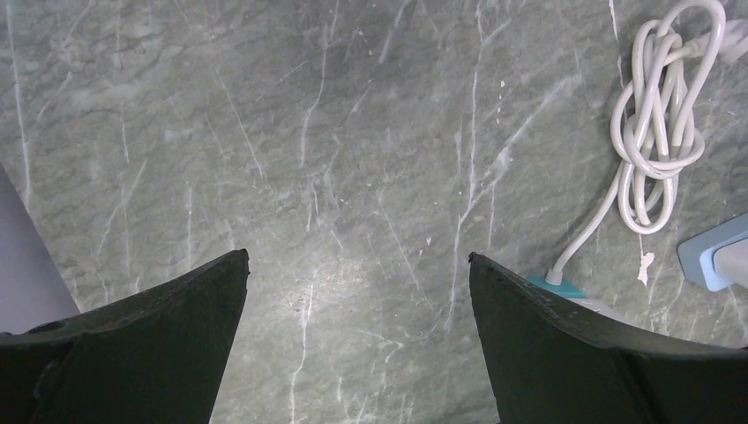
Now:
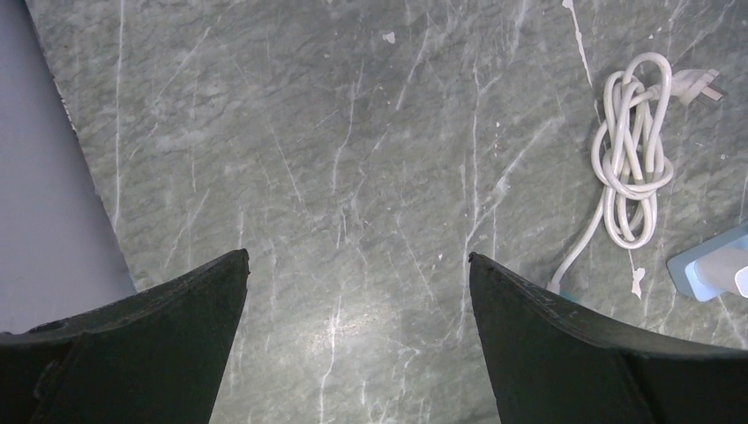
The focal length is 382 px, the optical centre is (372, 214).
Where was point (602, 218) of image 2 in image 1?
[616, 199]
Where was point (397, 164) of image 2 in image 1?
[380, 131]
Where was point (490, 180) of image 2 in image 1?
[490, 152]
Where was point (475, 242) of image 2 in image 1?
[470, 224]
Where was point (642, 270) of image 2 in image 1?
[651, 255]
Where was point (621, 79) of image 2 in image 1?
[655, 31]
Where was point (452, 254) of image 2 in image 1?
[443, 238]
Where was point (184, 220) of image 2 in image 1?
[118, 197]
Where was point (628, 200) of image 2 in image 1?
[648, 179]
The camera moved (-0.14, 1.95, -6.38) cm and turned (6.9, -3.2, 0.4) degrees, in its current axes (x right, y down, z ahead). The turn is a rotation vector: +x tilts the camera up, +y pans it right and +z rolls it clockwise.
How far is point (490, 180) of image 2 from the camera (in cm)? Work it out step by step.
Same point in image 1: (490, 152)
Lens distortion: small
Corrected for the turn = (490, 152) rotated by (-6.9, 3.2, -0.4) degrees = (512, 197)
Disparity in x = 512 - 490 = 22 px
Pixels from centre = 512 - 372 = 140 px
Depth = (focal length × move right - pixels from centre × move ahead) / disparity = (382 × (-0.14) - 140 × (-6.38)) / 22 = (-53.48 - (-893.2)) / 22 = 839.72 / 22 = 38.2 cm
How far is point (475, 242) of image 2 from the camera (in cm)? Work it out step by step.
Same point in image 1: (470, 224)
Lens distortion: small
Corrected for the turn = (470, 224) rotated by (-6.9, 3.2, -0.4) degrees = (495, 270)
Disparity in y = 270 - 242 = 28 px
Pixels from centre = 270 - 214 = 56 px
Depth = (focal length × move down - pixels from centre × move ahead) / disparity = (382 × 1.95 - 56 × (-6.38)) / 28 = (744.9 - (-357.28)) / 28 = 1102.18 / 28 = 39.4 cm
